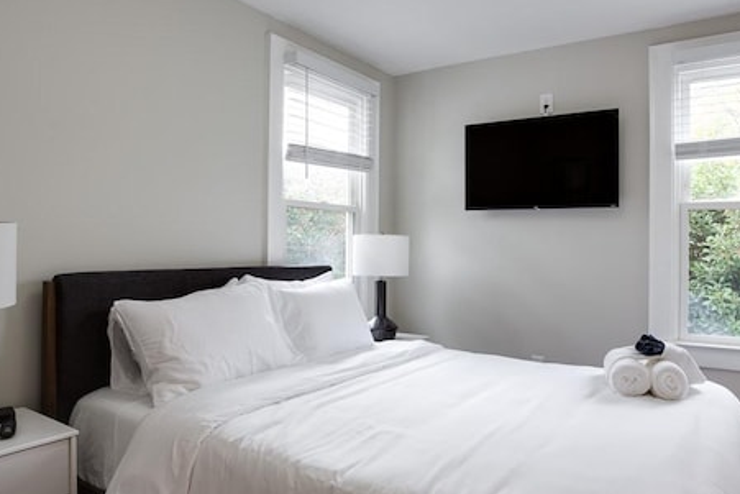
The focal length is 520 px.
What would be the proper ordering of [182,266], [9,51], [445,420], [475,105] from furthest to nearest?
[475,105] → [182,266] → [9,51] → [445,420]

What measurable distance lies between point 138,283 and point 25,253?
420 mm

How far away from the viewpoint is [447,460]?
139 cm

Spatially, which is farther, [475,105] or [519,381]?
[475,105]

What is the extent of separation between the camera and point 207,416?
5.60 ft

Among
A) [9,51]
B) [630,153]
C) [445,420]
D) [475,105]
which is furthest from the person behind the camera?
[475,105]

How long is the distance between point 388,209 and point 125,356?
7.77 feet

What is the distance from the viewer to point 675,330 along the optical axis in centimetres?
300

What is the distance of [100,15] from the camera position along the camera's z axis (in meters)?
2.36

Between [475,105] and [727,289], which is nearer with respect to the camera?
[727,289]

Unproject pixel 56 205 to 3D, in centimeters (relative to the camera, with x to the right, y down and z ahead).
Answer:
(-127, -17, 221)

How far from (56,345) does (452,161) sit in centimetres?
278

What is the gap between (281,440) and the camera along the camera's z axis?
1.54 meters

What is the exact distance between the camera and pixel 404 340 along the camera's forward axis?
10.5 feet

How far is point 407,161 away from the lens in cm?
413

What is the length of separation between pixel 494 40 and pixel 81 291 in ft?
9.23

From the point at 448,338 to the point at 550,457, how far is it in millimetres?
2519

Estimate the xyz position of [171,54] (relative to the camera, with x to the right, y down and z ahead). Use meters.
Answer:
(-0.97, -0.95, 2.64)

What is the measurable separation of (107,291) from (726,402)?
250 centimetres

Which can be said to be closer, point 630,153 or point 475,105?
point 630,153

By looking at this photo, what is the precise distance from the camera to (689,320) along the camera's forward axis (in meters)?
3.02

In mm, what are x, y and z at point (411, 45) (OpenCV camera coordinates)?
(290, -1382, 3542)

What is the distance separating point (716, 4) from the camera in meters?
2.77
